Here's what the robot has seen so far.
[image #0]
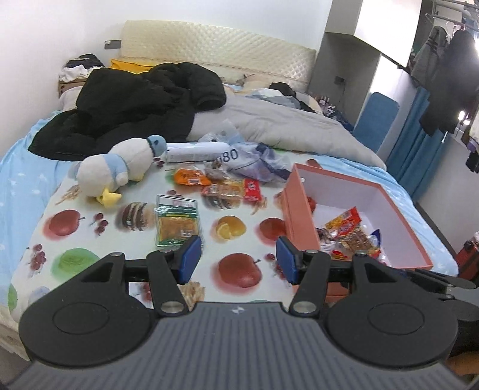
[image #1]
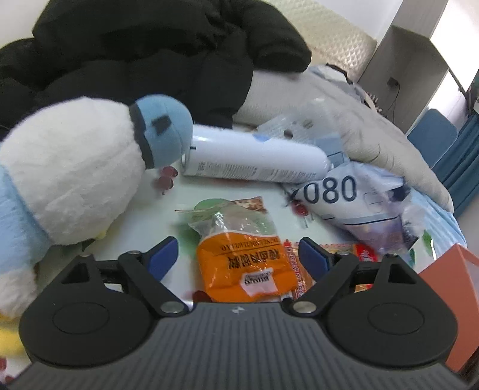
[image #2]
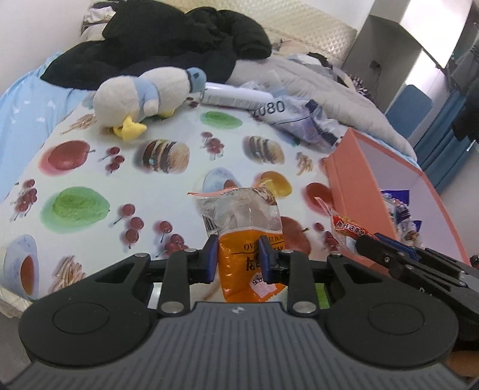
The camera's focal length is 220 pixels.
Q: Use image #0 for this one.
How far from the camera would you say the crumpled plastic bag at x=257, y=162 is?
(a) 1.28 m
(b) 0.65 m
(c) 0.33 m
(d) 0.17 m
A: b
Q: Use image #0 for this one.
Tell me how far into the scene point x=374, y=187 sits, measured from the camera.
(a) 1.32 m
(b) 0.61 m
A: b
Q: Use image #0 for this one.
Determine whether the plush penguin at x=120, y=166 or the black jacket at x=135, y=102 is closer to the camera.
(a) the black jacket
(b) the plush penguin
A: b
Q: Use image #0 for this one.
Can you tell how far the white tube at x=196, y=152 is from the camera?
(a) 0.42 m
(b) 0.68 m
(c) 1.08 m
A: b
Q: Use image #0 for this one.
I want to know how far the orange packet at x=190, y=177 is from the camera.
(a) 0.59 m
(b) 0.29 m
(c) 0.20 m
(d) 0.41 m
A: a
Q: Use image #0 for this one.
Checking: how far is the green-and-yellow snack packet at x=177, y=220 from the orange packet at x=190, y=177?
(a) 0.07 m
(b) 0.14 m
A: b
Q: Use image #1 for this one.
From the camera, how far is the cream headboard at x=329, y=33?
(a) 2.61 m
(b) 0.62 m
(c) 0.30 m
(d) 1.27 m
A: d
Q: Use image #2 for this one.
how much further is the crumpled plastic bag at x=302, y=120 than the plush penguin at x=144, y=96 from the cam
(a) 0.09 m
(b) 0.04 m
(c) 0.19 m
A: c
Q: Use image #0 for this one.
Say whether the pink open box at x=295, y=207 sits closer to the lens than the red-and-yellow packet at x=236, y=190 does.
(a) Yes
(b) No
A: a
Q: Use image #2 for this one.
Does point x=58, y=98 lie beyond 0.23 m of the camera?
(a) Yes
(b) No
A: a
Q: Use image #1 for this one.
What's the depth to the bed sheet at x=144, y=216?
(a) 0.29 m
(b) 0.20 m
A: b
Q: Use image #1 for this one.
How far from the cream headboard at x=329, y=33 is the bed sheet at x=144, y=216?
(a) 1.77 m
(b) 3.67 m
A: a
